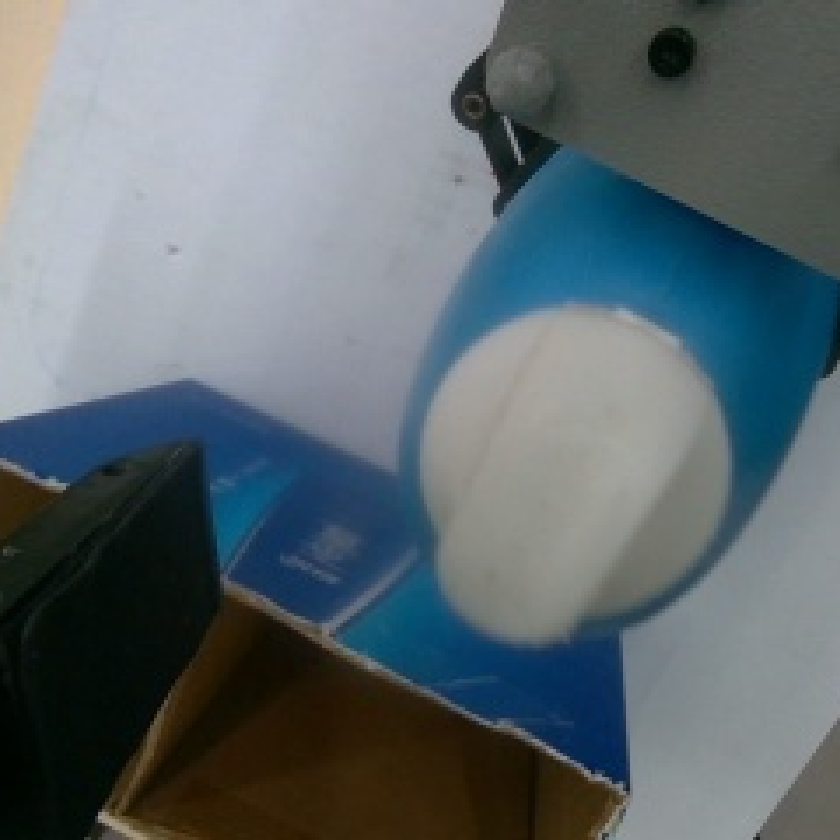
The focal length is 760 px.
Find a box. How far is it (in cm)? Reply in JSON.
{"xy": [358, 726], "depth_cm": 34.5}
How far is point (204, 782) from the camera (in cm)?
28.4
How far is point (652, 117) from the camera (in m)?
0.084
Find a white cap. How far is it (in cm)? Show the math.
Position in the image: (575, 456)
Edge pixels: (424, 500), (726, 443)
Span in pixels = sqrt((726 - 424)^2 + (500 - 443)^2) = 307 px
Physical span ≈ 3.6 cm
Depth = focal length * physical span / span in pixels = 760 * 3.6 / 307 = 8.9 cm
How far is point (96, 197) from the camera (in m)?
0.384
